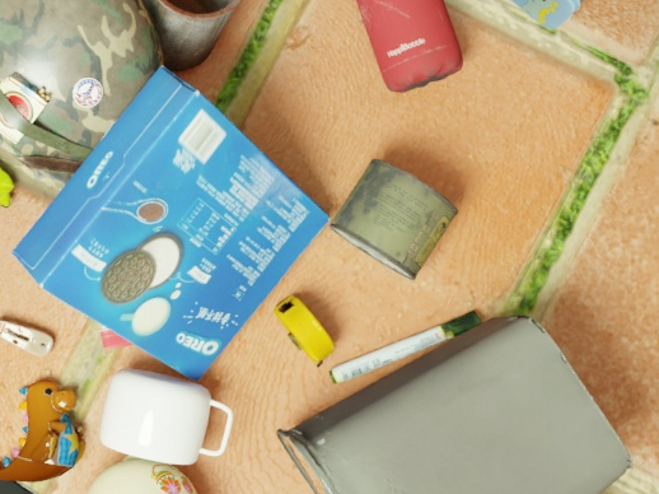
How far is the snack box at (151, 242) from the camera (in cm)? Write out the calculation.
Edges: (249, 138), (100, 324)
True size parallel to the image plane: about 20.2 cm
Apparent size = sqrt((249 - 100)^2 + (324 - 138)^2) = 238 px
Focal length: about 1170 px
Distance = focal length * true size / apparent size = 1170 * 20.2 / 238 = 99.3 cm
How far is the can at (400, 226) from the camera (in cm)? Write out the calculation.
Edges: (352, 190), (436, 245)
True size parallel to the image plane: about 8.9 cm
Apparent size = sqrt((436 - 352)^2 + (245 - 190)^2) = 100 px
Distance = focal length * true size / apparent size = 1170 * 8.9 / 100 = 104.1 cm
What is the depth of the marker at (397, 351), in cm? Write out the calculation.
Edges: (330, 378), (480, 318)
True size parallel to the image plane: about 14.8 cm
Apparent size = sqrt((480 - 330)^2 + (378 - 318)^2) = 162 px
Distance = focal length * true size / apparent size = 1170 * 14.8 / 162 = 106.9 cm
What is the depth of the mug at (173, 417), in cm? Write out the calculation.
Edges: (103, 405), (230, 434)
True size parallel to the image plane: about 11.7 cm
Apparent size = sqrt((230 - 103)^2 + (434 - 405)^2) = 130 px
Distance = focal length * true size / apparent size = 1170 * 11.7 / 130 = 105.3 cm
